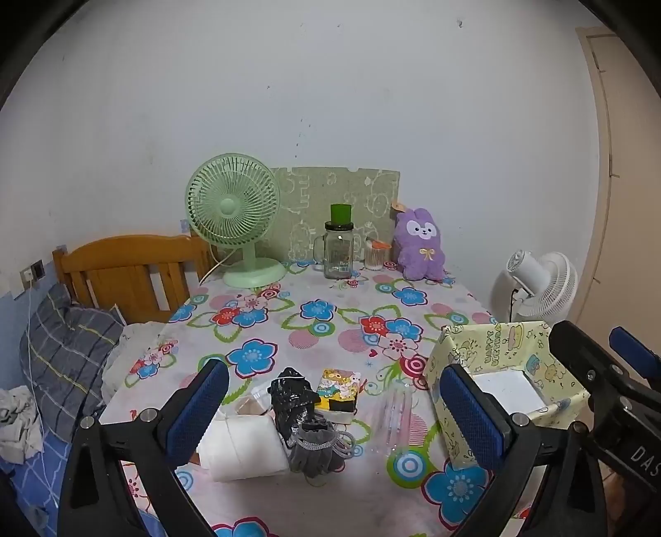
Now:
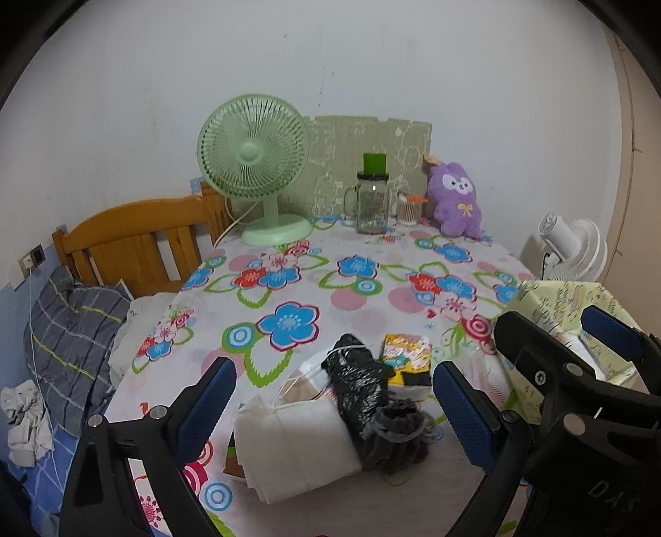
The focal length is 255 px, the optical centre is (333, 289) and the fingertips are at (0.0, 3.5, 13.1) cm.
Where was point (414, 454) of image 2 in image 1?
[327, 462]
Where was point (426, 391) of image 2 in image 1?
[349, 416]
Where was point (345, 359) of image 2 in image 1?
[282, 386]
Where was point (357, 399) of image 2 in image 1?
[288, 417]
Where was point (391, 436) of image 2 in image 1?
[306, 444]
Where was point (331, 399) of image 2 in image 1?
[272, 415]
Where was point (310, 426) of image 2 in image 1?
[249, 431]
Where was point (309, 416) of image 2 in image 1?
[250, 425]
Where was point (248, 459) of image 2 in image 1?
[203, 452]
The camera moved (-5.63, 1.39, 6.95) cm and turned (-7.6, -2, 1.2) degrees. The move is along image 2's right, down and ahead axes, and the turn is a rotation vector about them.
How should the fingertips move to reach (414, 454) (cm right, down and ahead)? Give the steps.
Same point in image 1: (327, 462)
Lens distortion: too large to triangulate
Estimated depth ≈ 15.8 cm
Right of the camera ≈ 6.2 cm
Down from the camera ≈ 12.7 cm
Offset = (right, down, depth) - fingertips = (6.2, 12.7, 15.8) - (0.0, 3.5, 13.1) = (6.2, 9.2, 2.7) cm
If I closed now, would that point be between the fingertips? no
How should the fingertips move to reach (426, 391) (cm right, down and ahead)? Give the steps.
Same point in image 1: (349, 416)
Lens distortion: too large to triangulate
Estimated depth ≈ 21.6 cm
Right of the camera ≈ 8.9 cm
Down from the camera ≈ 9.7 cm
Offset = (right, down, depth) - fingertips = (8.9, 9.7, 21.6) - (0.0, 3.5, 13.1) = (8.9, 6.2, 8.5) cm
If I closed now, would that point be between the fingertips? no
